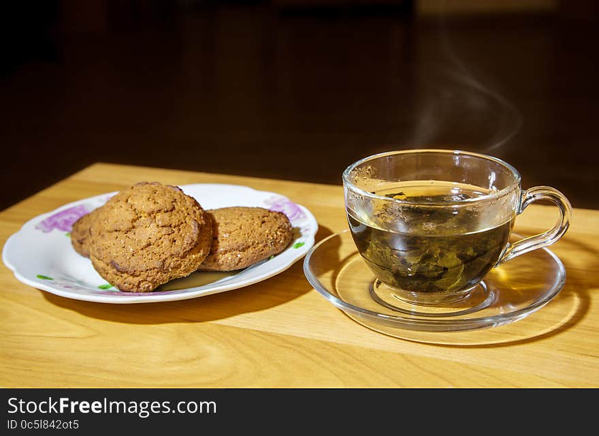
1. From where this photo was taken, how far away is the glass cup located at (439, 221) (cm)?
52.0 cm
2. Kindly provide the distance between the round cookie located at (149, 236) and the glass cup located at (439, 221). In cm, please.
15.4 cm
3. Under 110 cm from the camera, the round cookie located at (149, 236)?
Yes
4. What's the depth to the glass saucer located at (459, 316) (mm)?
536 mm
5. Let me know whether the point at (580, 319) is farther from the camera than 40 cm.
Yes
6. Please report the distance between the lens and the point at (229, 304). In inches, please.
22.4 in
